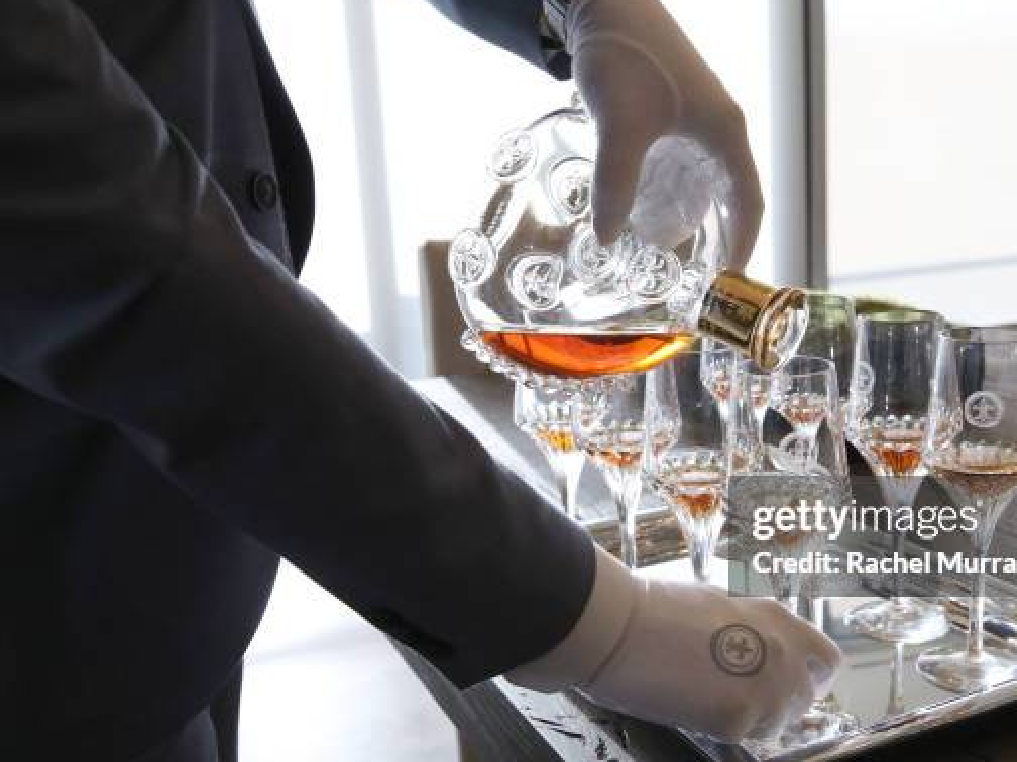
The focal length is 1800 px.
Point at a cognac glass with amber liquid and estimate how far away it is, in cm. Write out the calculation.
Location: (983, 470)
Endpoints: (967, 692), (987, 329)
Size in pixels = √((987 − 967)² + (692 − 329)²) = 364 px
True size ≈ 19.4 cm
Distance from the camera = focal length × true size ÷ size in pixels = 1800 × 19.4 ÷ 364 = 95.9 cm
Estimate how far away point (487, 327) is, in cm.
97.0
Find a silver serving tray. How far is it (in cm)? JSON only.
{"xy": [896, 676], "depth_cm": 94.4}
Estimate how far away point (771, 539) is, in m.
0.944
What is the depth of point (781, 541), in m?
0.942
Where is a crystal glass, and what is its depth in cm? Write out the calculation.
Location: (808, 486)
Endpoints: (800, 357), (816, 740)
Size in pixels = √((816 − 800)² + (740 − 357)²) = 383 px
True size ≈ 21.0 cm
Distance from the camera = focal length × true size ÷ size in pixels = 1800 × 21.0 ÷ 383 = 98.7 cm
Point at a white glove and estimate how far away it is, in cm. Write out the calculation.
Location: (689, 656)
Endpoints: (511, 672), (834, 676)
Size in pixels = √((834 − 511)² + (676 − 672)²) = 323 px
True size ≈ 15.2 cm
Distance from the camera = focal length × true size ÷ size in pixels = 1800 × 15.2 ÷ 323 = 84.7 cm
